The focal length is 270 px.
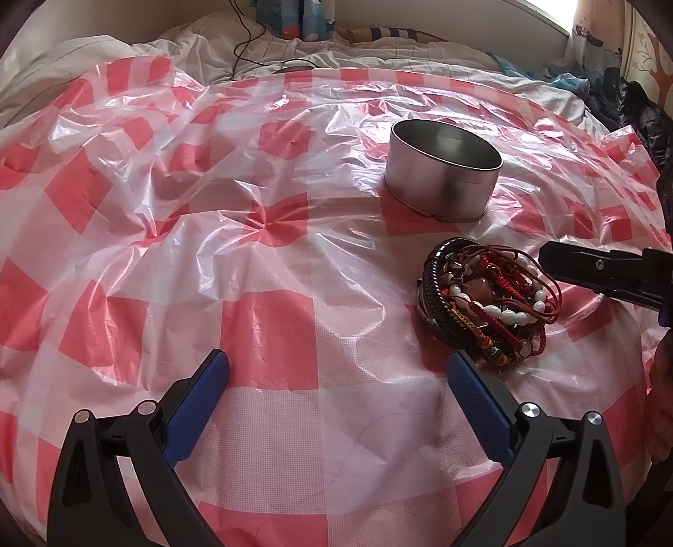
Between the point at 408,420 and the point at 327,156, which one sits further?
the point at 327,156

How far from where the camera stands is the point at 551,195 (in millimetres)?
217

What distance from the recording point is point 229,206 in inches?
8.07

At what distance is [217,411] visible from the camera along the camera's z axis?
99 millimetres

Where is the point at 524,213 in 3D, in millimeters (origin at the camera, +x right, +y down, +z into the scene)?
(177, -57, 202)

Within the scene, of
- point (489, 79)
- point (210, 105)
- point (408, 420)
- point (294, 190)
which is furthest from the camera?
point (489, 79)

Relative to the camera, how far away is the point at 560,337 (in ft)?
0.420

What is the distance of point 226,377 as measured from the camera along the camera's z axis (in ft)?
0.348

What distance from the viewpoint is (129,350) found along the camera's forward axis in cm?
12.0

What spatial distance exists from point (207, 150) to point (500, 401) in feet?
1.010

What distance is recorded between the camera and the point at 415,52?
604 millimetres

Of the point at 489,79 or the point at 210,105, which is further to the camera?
the point at 489,79

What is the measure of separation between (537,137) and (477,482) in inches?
20.52

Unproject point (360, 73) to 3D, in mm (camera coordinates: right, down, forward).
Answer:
(50, -406, 433)

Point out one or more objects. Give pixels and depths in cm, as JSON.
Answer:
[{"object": "red-and-white checked plastic sheet", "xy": [164, 263], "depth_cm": 15.6}, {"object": "round metal tin", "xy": [442, 181], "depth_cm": 17.0}]

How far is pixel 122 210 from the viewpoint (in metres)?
0.177

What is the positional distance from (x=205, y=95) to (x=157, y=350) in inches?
19.00

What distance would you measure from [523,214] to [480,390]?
0.654 feet
